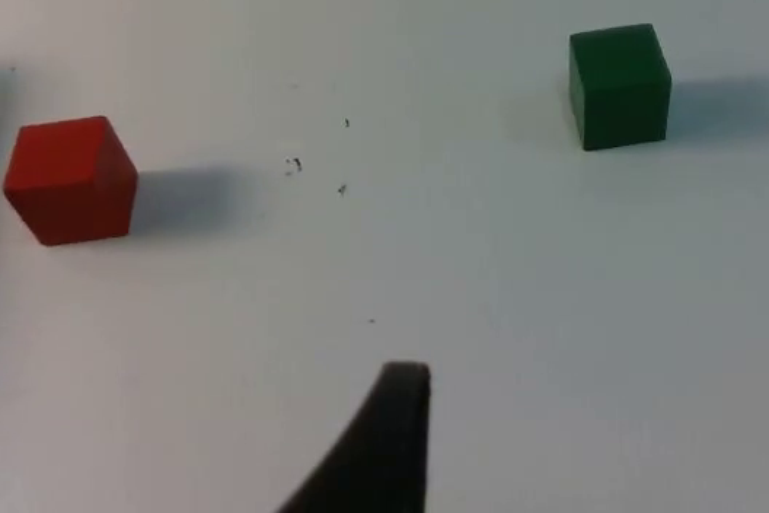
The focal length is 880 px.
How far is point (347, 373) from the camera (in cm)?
44.2
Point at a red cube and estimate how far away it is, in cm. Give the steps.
Pixel: (72, 179)
Endpoints: (63, 122), (78, 242)
Apparent span = sqrt((78 - 63)**2 + (242 - 122)**2) = 121 px
Actual span ~ 6.9 cm
Distance from the camera = focal length * actual span / apparent span = 880 * 6.9 / 121 = 50.2 cm
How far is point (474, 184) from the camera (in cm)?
51.5
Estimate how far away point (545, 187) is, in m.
0.508
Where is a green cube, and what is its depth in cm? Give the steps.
Pixel: (619, 86)
Endpoints: (611, 27), (629, 144)
Apparent span = sqrt((629 - 611)**2 + (144 - 27)**2) = 118 px
Actual span ~ 6.9 cm
Distance from the camera = focal length * actual span / apparent span = 880 * 6.9 / 118 = 51.5 cm
